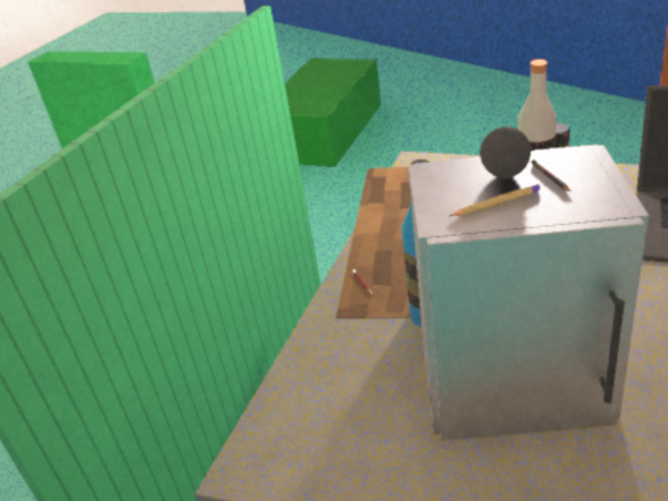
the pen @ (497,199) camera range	34.0 inches
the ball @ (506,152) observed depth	34.4 inches
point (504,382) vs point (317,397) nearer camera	point (504,382)
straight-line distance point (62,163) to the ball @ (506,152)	26.9 inches
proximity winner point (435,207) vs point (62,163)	point (435,207)
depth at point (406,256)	45.5 inches
